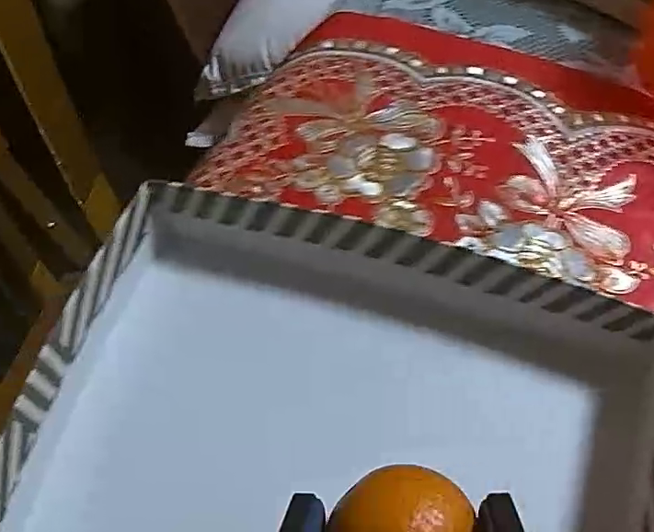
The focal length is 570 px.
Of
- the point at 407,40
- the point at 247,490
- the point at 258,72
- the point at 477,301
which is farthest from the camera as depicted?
the point at 258,72

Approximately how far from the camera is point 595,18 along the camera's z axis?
376 millimetres

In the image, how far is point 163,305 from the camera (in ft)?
0.769

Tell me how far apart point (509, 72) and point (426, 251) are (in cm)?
17.7

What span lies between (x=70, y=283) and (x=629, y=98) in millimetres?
670

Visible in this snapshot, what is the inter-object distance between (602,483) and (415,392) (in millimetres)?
80

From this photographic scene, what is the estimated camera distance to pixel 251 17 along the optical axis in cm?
67.2

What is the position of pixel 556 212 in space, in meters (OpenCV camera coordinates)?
(0.109, -0.029, 0.257)

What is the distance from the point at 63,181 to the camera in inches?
28.20

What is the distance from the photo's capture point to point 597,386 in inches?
7.93

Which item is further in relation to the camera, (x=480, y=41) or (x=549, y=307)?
(x=480, y=41)

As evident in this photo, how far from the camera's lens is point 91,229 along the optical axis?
31.50 inches

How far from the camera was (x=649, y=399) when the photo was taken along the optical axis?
183 mm

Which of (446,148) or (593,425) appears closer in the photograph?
(593,425)

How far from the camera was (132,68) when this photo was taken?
2.407 feet

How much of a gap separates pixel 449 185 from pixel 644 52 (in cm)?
16.1

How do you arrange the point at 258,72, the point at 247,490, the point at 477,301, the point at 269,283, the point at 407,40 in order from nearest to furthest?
the point at 247,490 → the point at 477,301 → the point at 269,283 → the point at 407,40 → the point at 258,72

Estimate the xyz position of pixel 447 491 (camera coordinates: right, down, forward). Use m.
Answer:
(0.024, 0.045, 0.105)

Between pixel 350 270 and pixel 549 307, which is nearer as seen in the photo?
pixel 549 307

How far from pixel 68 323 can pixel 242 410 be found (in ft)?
0.244

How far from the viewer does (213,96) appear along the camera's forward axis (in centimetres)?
70.7

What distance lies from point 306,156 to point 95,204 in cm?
62.5

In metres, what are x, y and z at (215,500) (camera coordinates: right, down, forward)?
(-0.042, 0.082, 0.187)
